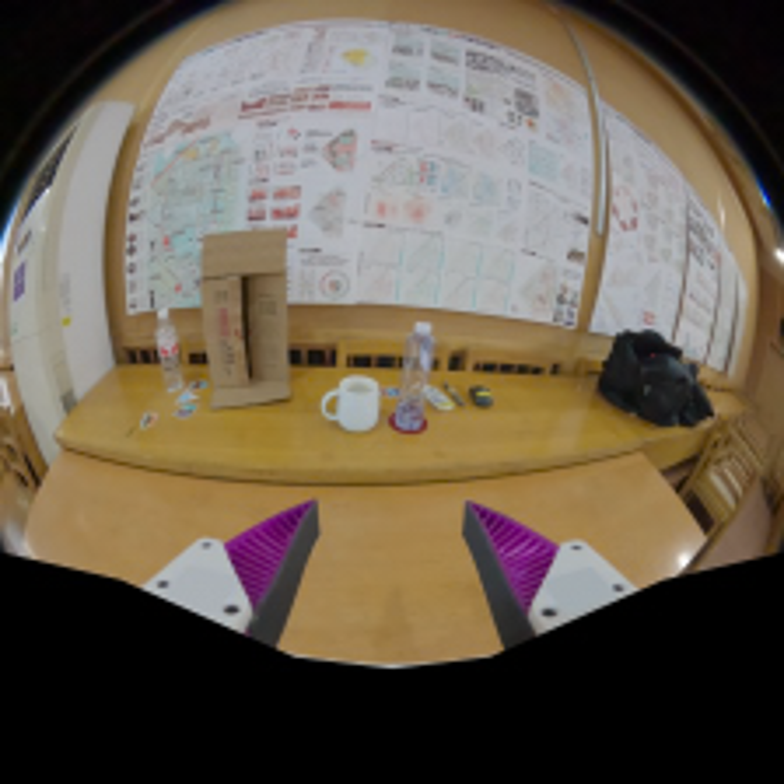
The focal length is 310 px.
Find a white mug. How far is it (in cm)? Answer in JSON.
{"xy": [358, 397], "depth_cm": 60.7}
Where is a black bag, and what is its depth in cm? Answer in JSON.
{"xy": [645, 376], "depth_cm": 74.2}
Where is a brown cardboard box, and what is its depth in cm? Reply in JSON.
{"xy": [243, 274], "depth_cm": 62.0}
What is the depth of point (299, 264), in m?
0.799
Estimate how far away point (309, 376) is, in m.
0.861
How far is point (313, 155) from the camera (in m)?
0.649
